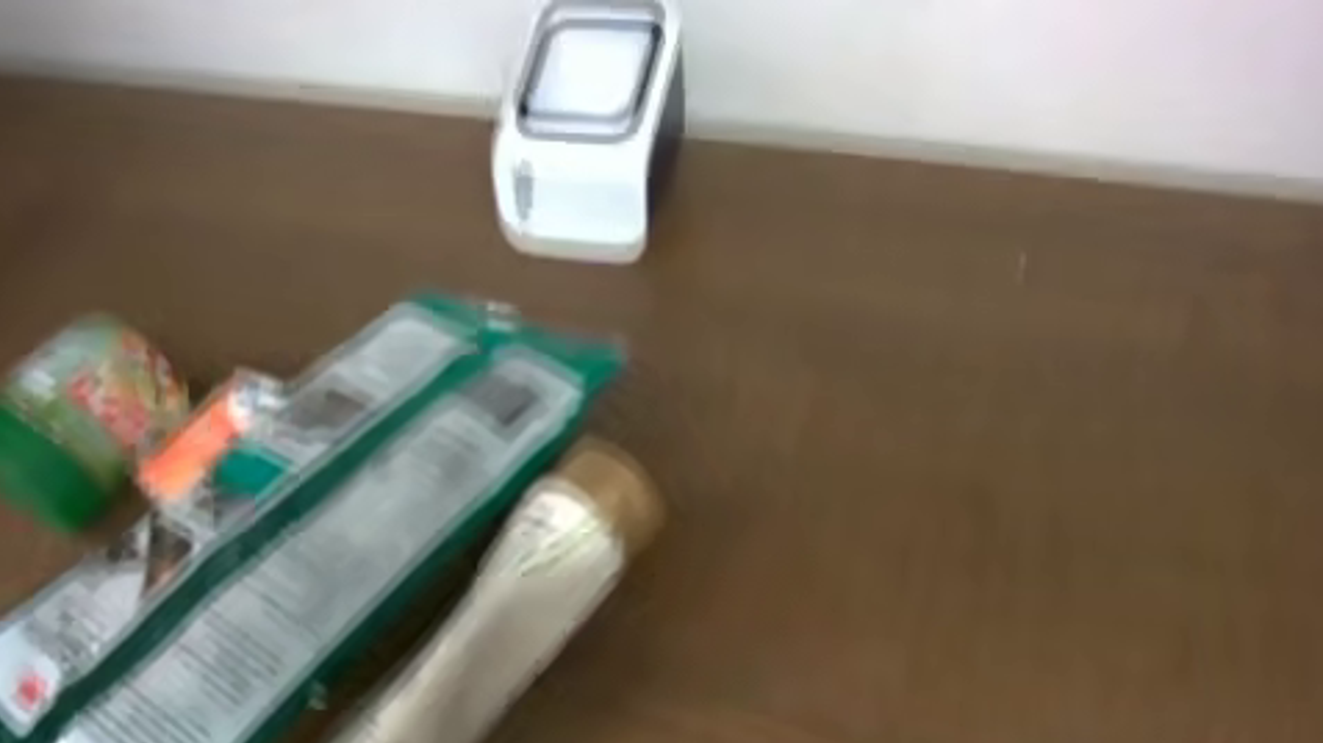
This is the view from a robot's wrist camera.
Would someone who claims the green-lidded plastic jar lies left of the image centre be mistaken?
No
Would swinging the camera left bring the green-lidded plastic jar closer to the middle of the image?
Yes
